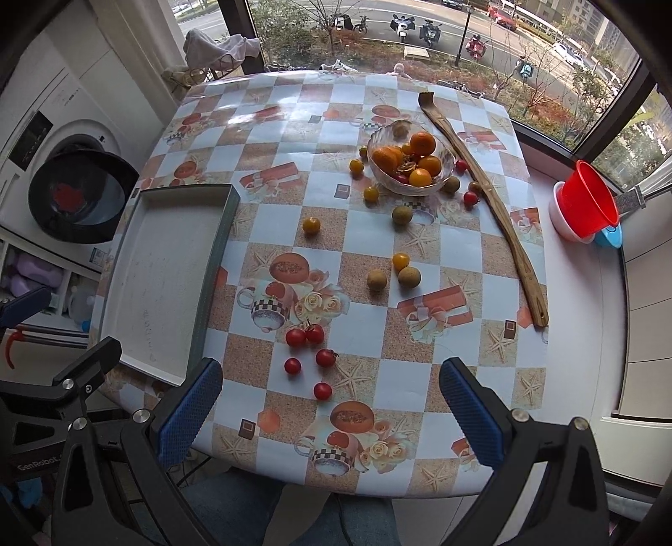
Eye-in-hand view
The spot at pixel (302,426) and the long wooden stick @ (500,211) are 16 inches apart.
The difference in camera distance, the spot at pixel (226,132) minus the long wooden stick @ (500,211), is 4 inches.
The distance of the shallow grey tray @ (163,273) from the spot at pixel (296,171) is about 10 inches.
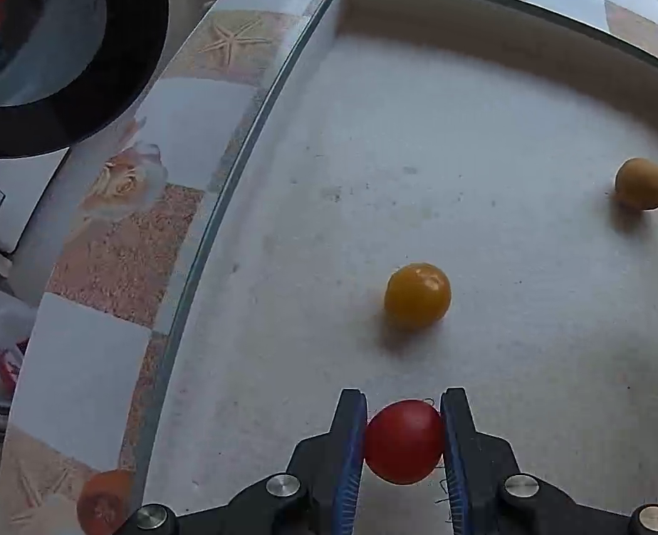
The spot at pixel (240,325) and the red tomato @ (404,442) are 3 inches apart.
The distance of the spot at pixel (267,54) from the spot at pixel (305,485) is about 8 inches.
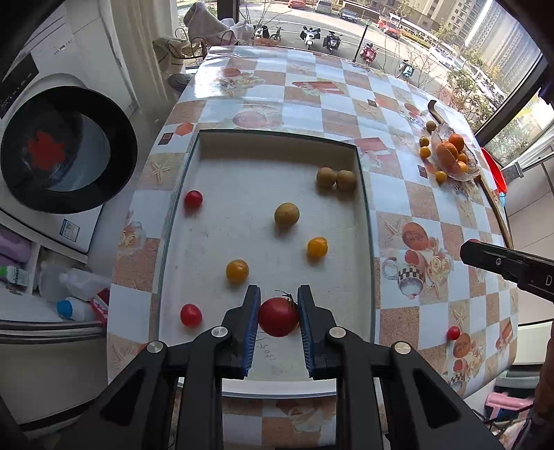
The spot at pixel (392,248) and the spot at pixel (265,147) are 8 inches apart.
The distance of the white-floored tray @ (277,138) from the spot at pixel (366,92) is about 12 inches.
